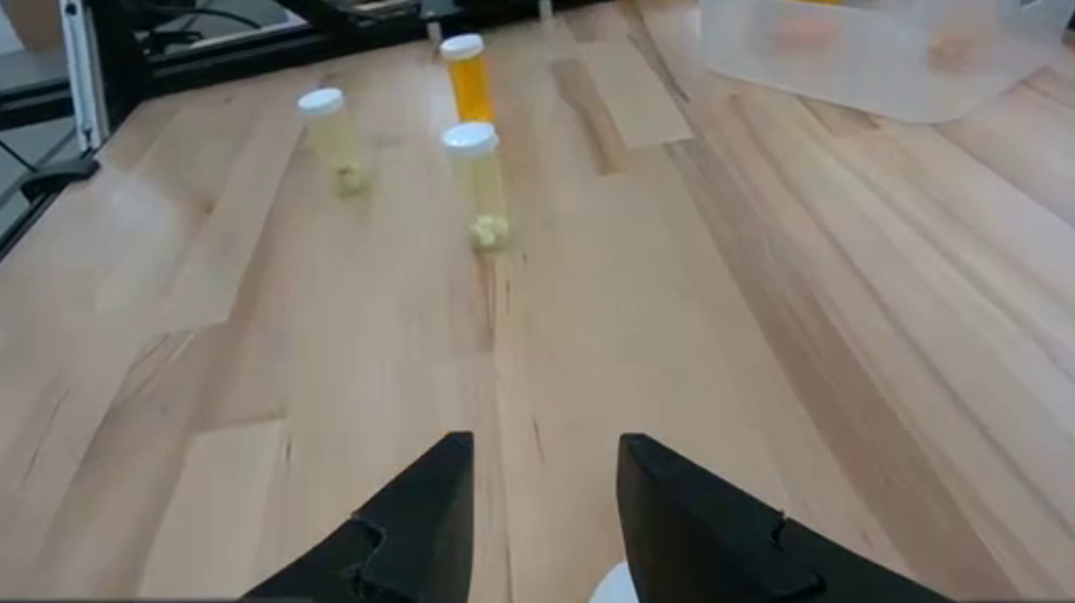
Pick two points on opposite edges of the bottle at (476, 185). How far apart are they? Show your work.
True span ~ 6.5 cm
Edge pixels: (468, 124), (485, 250)
Apparent span = sqrt((485 - 468)**2 + (250 - 124)**2) = 127 px
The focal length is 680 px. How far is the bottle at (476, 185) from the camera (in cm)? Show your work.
Depth = focal length * true span / apparent span = 680 * 6.5 / 127 = 34.8 cm
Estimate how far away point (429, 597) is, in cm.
6.4
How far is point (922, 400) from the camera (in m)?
0.236
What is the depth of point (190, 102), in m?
0.638
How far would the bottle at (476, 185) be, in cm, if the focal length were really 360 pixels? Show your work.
Depth = focal length * true span / apparent span = 360 * 6.5 / 127 = 18.4 cm
